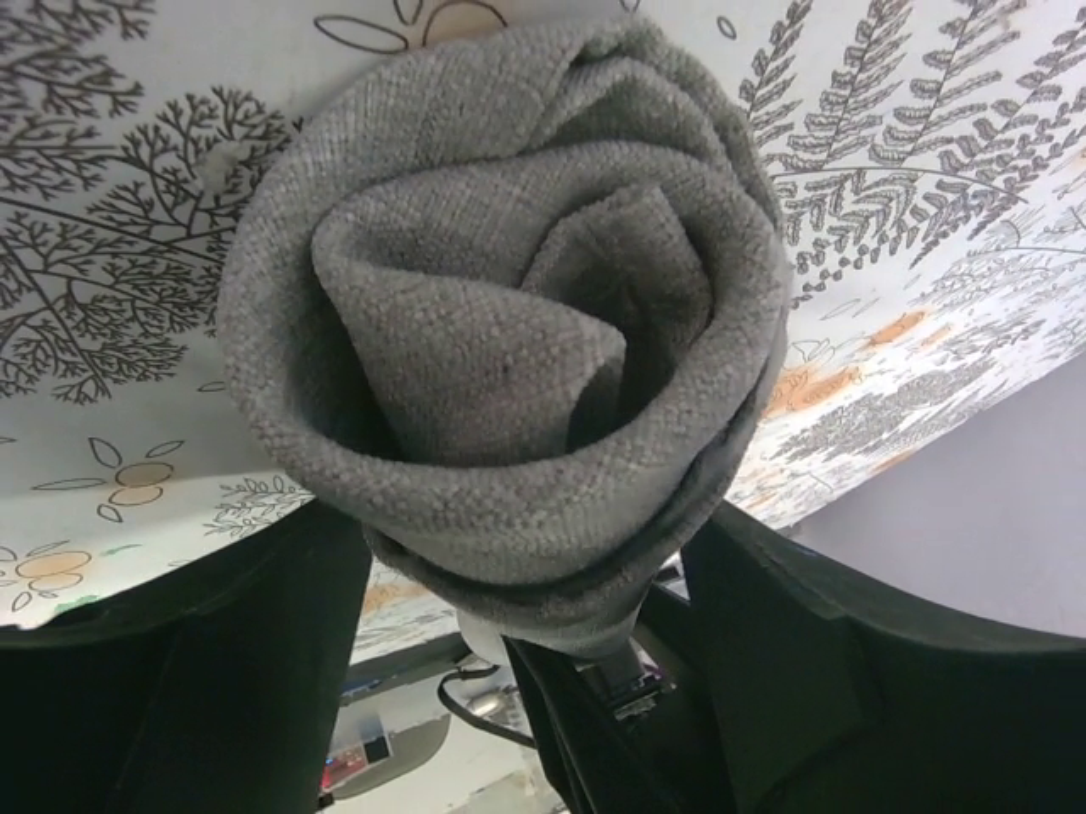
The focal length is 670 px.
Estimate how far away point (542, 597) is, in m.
0.09
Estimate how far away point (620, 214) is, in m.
0.07
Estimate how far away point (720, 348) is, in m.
0.07
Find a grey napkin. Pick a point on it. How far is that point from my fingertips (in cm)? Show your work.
Where the fingertips would meet: pixel (523, 493), depth ≈ 14.9 cm
Grey napkin: pixel (506, 272), depth ≈ 8.0 cm
Ahead = object depth - fingertip depth = 8.0 - 14.9 = -6.9 cm
Right of the fingertips ≈ -0.1 cm
Down from the fingertips ≈ -3.5 cm
Distance = sqrt(ahead^2 + right^2 + down^2) = sqrt((-6.9)^2 + (-0.1)^2 + (-3.5)^2) = 7.7 cm
